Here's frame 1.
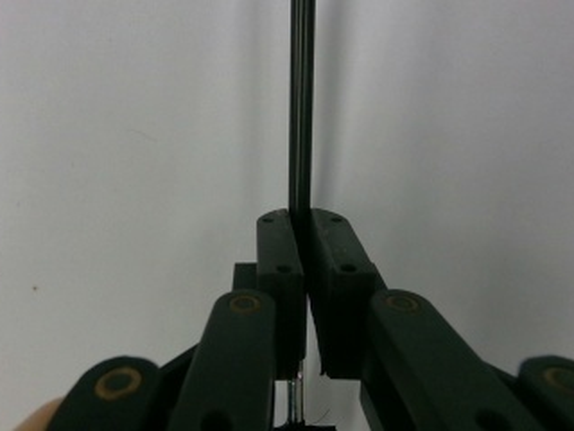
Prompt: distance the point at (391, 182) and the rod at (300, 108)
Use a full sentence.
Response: The distance separating the point at (391, 182) and the rod at (300, 108) is roughly 5.1 centimetres.

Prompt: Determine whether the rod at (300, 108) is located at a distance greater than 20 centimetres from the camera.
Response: No

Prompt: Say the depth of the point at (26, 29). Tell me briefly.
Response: The point at (26, 29) is at a depth of 13.3 centimetres.

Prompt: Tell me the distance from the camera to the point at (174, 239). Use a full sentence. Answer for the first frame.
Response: The camera sees the point at (174, 239) at a depth of 14.2 centimetres.

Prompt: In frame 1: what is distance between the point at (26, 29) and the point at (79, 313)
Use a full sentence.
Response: The actual distance between the point at (26, 29) and the point at (79, 313) is close to 10.8 centimetres.

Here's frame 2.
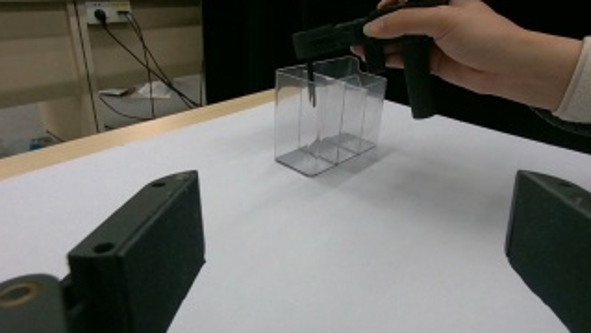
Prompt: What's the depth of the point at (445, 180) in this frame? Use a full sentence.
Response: The point at (445, 180) appears at a camera distance of 43.3 centimetres.

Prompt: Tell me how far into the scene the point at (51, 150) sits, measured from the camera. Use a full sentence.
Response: In camera coordinates, the point at (51, 150) has a depth of 48.6 centimetres.

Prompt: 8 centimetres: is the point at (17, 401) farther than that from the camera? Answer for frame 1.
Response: Yes

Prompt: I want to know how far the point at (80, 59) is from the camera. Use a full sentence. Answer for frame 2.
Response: From the lens, the point at (80, 59) is about 149.7 centimetres away.

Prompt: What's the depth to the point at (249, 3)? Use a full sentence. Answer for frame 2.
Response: Along the camera's viewing axis, the point at (249, 3) is 137.7 centimetres out.

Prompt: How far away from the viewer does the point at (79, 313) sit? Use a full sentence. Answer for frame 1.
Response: The distance between the camera and the point at (79, 313) comes out to 15.3 centimetres.

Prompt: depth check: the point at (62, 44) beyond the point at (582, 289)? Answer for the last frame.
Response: Yes

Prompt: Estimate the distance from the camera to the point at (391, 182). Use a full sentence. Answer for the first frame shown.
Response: The camera is separated from the point at (391, 182) by 13.0 centimetres.

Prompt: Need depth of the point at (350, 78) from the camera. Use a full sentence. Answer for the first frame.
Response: Judging by eye, the point at (350, 78) is 12.5 centimetres from the camera.

